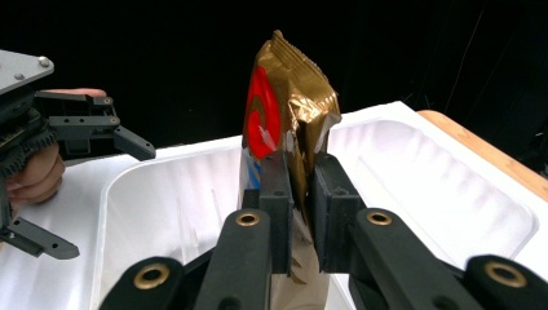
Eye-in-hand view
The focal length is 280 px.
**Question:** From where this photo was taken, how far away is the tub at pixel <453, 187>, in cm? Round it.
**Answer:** 20 cm

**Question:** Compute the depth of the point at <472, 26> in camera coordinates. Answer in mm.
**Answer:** 1057 mm

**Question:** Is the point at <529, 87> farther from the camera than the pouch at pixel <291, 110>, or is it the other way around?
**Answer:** the point at <529, 87>

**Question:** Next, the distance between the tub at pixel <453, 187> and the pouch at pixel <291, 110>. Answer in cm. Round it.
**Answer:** 17 cm

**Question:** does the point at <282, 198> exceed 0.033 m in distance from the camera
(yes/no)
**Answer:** yes

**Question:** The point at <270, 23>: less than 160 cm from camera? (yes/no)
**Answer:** yes

